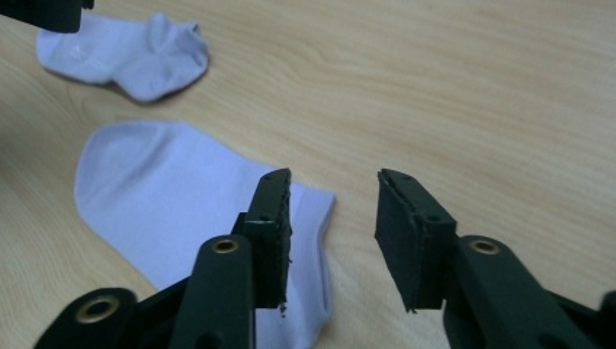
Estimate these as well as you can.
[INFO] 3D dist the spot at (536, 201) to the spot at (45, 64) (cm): 36.5
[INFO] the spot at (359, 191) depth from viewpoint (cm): 16.9
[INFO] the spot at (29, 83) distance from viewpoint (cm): 26.2
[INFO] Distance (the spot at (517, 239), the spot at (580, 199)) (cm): 4.0
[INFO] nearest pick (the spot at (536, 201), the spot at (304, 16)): spot at (536, 201)
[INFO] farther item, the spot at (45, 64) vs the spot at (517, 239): spot at (45, 64)
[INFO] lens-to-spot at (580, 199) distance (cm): 15.2
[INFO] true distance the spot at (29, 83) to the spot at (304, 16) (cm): 23.7
